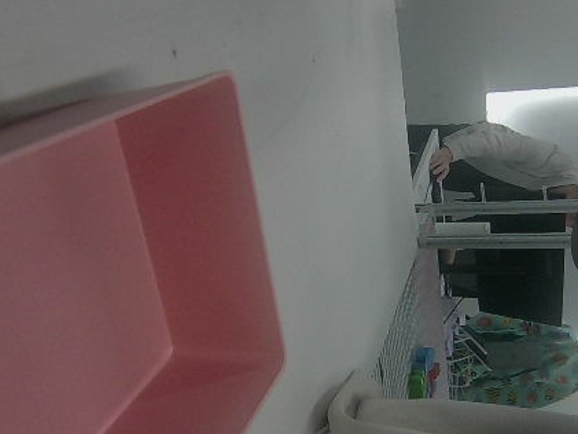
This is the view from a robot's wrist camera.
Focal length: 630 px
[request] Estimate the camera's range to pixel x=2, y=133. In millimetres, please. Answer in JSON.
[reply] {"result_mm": 346}
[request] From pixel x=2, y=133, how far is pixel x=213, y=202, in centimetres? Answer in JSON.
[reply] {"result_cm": 16.5}
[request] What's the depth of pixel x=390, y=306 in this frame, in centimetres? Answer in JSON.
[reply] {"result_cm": 132.0}
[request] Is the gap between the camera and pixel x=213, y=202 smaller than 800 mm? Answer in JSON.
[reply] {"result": true}
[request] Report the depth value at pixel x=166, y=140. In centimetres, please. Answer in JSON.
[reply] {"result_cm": 47.0}
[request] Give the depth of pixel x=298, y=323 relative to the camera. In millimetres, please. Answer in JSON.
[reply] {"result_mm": 825}
